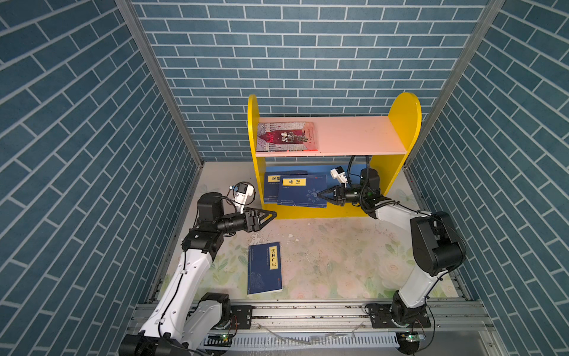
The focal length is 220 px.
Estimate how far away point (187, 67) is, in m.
0.892
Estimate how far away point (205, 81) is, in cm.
93.5
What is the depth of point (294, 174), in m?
0.944
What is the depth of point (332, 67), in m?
0.886
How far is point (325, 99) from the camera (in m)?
0.999
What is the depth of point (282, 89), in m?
0.962
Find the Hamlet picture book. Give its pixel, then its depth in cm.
(278, 136), 73.8 cm
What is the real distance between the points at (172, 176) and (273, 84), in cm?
62.6
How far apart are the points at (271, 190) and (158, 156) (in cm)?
49.9
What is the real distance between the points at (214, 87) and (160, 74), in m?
0.207
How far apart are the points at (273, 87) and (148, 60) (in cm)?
48.9
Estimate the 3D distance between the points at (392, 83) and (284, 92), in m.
0.473
